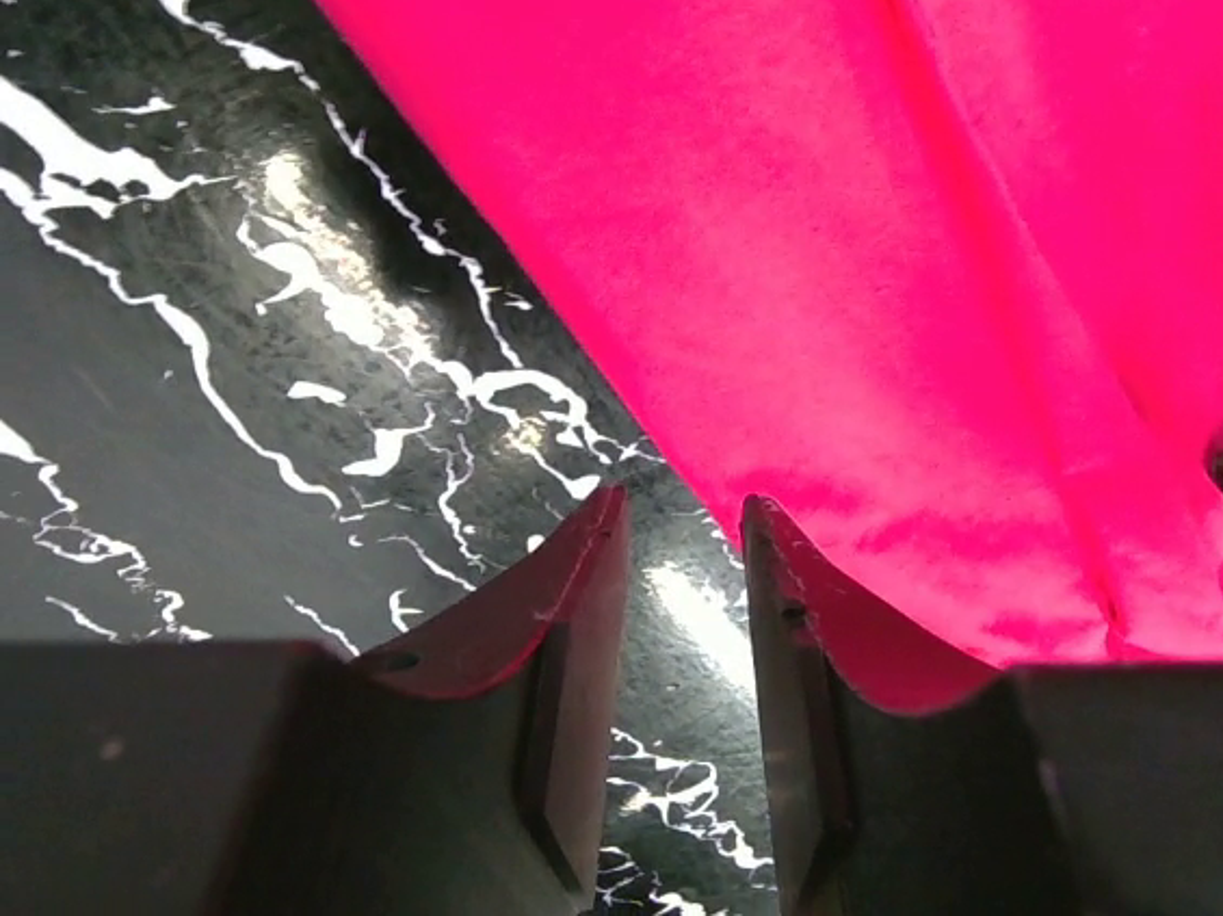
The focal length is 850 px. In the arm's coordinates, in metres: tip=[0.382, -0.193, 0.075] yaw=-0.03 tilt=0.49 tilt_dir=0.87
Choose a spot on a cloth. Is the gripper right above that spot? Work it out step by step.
Cloth: pixel (925, 195)
Where the gripper would land: (609, 373)
Offset right in the picture ≈ 0.076 m
Offset up in the picture ≈ 0.038 m
Picture right, in the arm's axes = (cos(yaw), sin(yaw)) = (cos(-0.03), sin(-0.03)) = (1.000, -0.030)
Picture up, in the arm's axes = (-sin(yaw), cos(yaw)) = (0.030, 1.000)
Move = offset right × picture right + offset up × picture up = 0.076 × (1.000, -0.030) + 0.038 × (0.030, 1.000) = (0.077, 0.036) m
Target = tip + move = (0.382, -0.193) + (0.077, 0.036) = (0.459, -0.157) m
Length of the move = √(0.077² + 0.036²) = 0.085 m
Lined up (within 0.02 m)? 0.085 ≥ 0.02, so no
